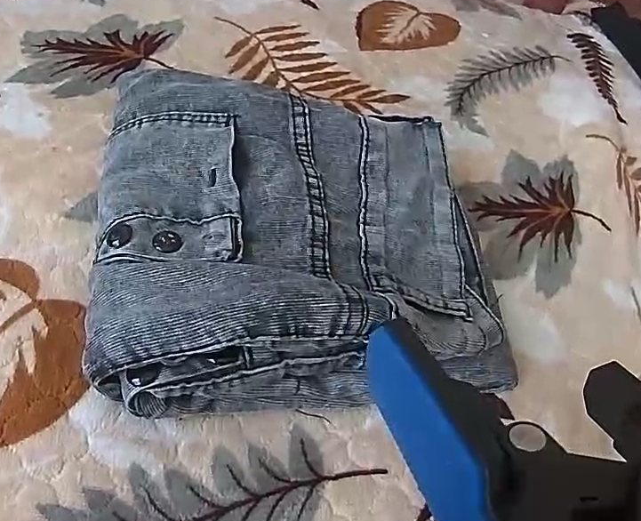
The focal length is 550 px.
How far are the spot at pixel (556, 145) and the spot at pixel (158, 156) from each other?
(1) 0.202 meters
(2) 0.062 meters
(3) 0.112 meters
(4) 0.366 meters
(4) 0.366 meters

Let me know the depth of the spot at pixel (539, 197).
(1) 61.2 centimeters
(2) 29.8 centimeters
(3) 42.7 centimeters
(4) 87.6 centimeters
(3) 42.7 centimeters

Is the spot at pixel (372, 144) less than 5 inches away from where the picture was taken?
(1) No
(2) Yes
(1) No

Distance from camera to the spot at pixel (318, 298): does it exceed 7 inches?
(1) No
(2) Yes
(2) Yes

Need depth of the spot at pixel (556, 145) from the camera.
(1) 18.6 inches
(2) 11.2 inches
(1) 18.6 inches

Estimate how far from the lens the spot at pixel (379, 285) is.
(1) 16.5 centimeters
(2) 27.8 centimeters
(2) 27.8 centimeters

